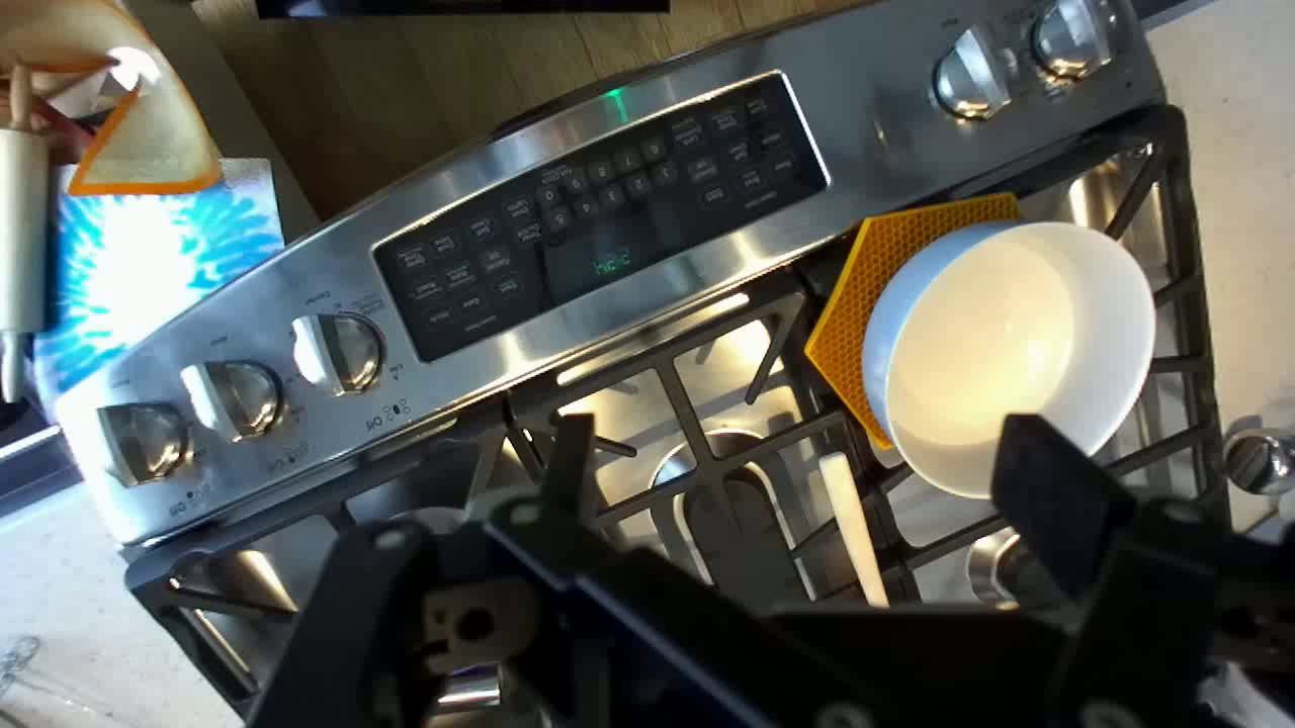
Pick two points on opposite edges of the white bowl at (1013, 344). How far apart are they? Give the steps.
Real size ≈ 19.2 cm
Edges: (871, 406), (1151, 290)
Size in the image = √((1151 − 871)² + (406 − 290)²) = 303 px
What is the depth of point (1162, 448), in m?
0.60
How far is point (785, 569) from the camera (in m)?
0.60
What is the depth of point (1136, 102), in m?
0.50
